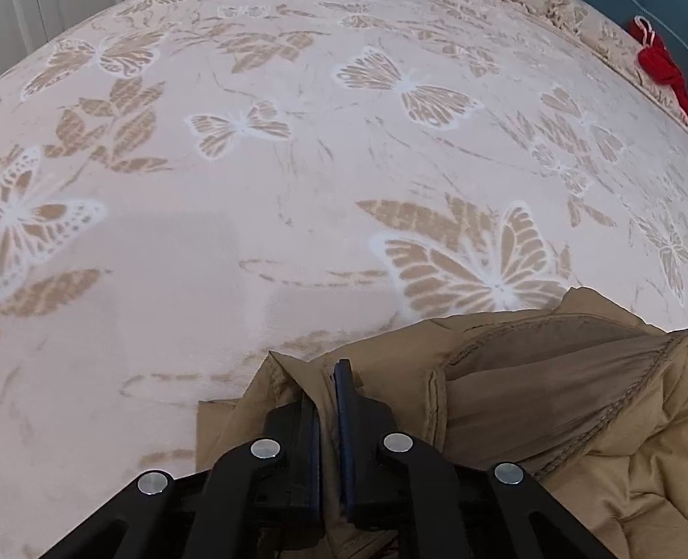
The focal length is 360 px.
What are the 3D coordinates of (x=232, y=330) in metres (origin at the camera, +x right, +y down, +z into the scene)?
(-0.044, 0.020, 0.136)

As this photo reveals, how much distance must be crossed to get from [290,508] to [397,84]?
0.303 meters

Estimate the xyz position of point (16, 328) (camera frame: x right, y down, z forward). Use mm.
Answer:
(-144, 21, 109)

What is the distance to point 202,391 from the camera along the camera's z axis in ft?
0.396

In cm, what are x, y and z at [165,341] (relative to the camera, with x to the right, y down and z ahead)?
(-7.0, 2.4, 12.7)

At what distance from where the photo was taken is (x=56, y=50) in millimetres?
228

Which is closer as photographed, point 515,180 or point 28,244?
point 28,244

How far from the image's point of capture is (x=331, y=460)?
84mm

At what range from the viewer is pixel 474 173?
22.5cm

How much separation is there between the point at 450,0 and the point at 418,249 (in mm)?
713

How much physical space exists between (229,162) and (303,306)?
0.095 meters

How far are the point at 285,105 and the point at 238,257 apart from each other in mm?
127

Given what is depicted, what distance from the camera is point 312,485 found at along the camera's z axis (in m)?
0.068

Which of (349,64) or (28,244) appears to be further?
(349,64)

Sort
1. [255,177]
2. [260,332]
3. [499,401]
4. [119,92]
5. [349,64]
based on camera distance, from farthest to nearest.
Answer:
[349,64], [119,92], [255,177], [260,332], [499,401]

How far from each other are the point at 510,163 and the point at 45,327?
1.004 feet

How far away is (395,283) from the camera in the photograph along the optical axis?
0.539ft

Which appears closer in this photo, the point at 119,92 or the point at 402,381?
the point at 402,381

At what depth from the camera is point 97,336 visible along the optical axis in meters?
0.120

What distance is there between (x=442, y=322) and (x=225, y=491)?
11.4cm

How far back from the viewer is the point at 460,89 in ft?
0.966

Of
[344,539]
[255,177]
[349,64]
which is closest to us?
[344,539]

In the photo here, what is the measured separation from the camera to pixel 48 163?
15.7cm
